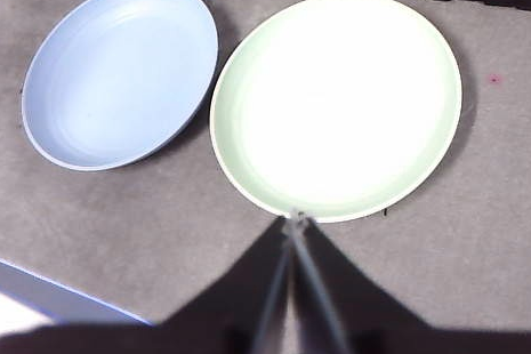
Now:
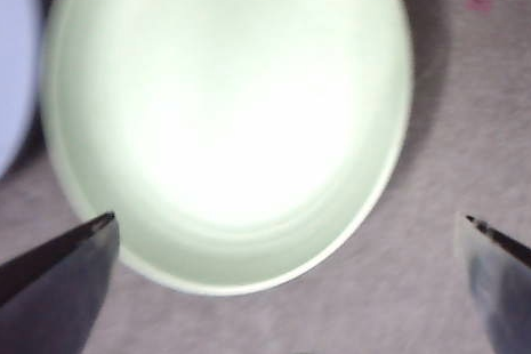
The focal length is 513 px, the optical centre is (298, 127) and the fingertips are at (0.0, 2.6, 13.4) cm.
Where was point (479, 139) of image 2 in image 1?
[494, 150]
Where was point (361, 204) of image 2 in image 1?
[416, 178]
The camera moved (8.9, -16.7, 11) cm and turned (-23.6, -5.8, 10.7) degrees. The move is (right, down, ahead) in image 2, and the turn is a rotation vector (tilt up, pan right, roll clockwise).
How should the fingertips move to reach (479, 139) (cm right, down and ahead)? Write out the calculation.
Match in image 1: (494, 150)
Lens distortion: small
Corrected for the turn = (494, 150) rotated by (23.6, 5.8, -10.7) degrees = (557, -123)
Shift in y = -123 − 139 = -262 px
Pixels from centre = -123 − 127 = -250 px
Depth = (focal length × move down − pixels from centre × move ahead) / shift = (513 × (-16.7) − (-250) × 11) / (-262) = (-8567.1 − (-2750)) / (-262) = -5817.1 / (-262) = 22.2 cm
Right of the camera = (x − centre x) × depth / focal length = (479 − 298) × 22.2 / 513 = 7.8 cm
Down from the camera = (y − centre y) × depth / focal length = (139 − 127) × 22.2 / 513 = 0.5 cm
From the fingertips = (right, down, depth) − fingertips = (7.8, 0.5, 22.2) − (0.0, 2.6, 13.4) = (7.8, -2.1, 8.8) cm
Between the fingers? no
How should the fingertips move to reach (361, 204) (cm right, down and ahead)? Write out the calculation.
Match in image 1: (416, 178)
Lens distortion: small
Corrected for the turn = (416, 178) rotated by (23.6, 5.8, -10.7) degrees = (468, -71)
Shift in y = -71 − 204 = -275 px
Pixels from centre = -71 − 127 = -198 px
Depth = (focal length × move down − pixels from centre × move ahead) / shift = (513 × (-16.7) − (-198) × 11) / (-275) = (-8567.1 − (-2178)) / (-275) = -6389.1 / (-275) = 23.2 cm
Right of the camera = (x − centre x) × depth / focal length = (361 − 298) × 23.2 / 513 = 2.8 cm
Down from the camera = (y − centre y) × depth / focal length = (204 − 127) × 23.2 / 513 = 3.5 cm
From the fingertips = (right, down, depth) − fingertips = (2.8, 3.5, 23.2) − (0.0, 2.6, 13.4) = (2.8, 0.9, 9.8) cm
Between the fingers? no
